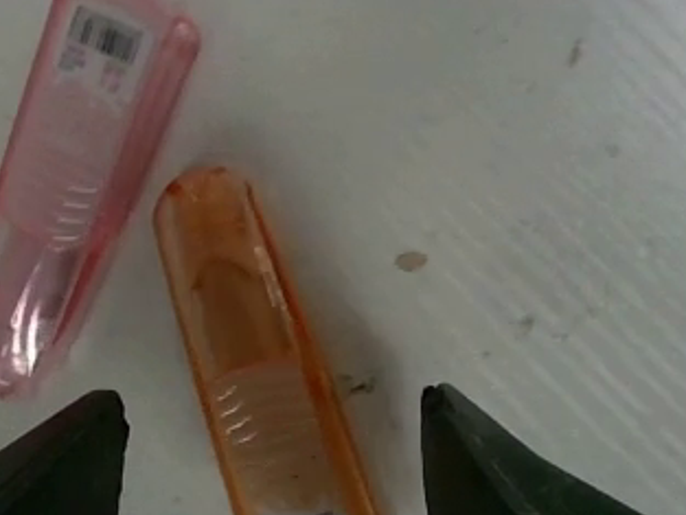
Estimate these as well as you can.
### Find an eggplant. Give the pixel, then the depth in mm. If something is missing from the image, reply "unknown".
unknown

### How far away does the spot at pixel (665, 426) sit from the point where this was shot?
161 mm

### Point to an orange case. If something is missing from the image, reply "unknown".
(259, 380)

### What is the depth value of the spot at pixel (507, 246)?
160 mm

